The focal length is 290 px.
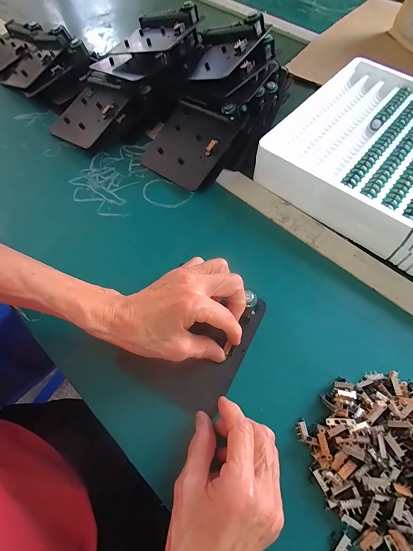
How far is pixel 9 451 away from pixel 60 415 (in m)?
0.127

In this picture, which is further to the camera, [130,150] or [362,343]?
[130,150]

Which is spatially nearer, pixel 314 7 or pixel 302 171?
pixel 302 171

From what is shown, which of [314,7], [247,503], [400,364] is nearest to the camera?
[247,503]

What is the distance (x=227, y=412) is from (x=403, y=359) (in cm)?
19.4

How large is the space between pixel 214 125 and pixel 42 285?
1.025 ft

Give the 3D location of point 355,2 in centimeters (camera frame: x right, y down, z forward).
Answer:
(38.8, -71.3, 74.3)

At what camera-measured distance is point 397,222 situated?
0.315m

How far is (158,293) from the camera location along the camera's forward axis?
24.8 centimetres

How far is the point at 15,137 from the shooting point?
0.457 meters

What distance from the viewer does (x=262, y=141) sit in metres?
0.369

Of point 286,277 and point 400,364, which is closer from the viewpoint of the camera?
point 400,364

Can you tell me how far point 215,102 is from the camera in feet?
1.295

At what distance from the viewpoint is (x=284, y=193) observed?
1.286 feet

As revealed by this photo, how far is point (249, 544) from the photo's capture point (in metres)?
0.186

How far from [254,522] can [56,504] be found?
0.829ft

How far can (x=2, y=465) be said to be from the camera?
0.303 m

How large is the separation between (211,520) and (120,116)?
0.490 m

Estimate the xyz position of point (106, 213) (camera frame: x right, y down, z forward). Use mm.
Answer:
(-135, -83, 383)

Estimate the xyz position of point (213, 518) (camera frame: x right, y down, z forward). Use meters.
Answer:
(0.004, 0.156, 0.184)

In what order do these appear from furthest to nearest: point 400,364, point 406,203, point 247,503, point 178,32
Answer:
1. point 178,32
2. point 406,203
3. point 400,364
4. point 247,503

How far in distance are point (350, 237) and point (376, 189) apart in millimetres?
62

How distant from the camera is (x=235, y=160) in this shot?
16.31 inches
